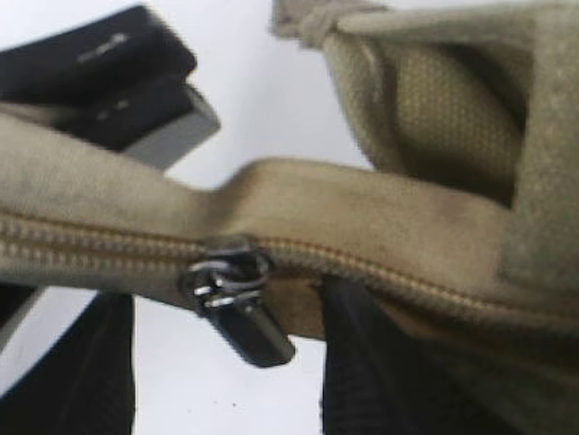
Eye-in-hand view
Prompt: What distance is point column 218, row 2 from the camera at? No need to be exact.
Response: 321 millimeters.

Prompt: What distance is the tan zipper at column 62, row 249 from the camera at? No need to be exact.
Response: 95 millimeters.

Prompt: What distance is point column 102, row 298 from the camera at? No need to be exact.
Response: 110 millimeters.

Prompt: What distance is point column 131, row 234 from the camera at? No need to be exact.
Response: 99 millimeters.

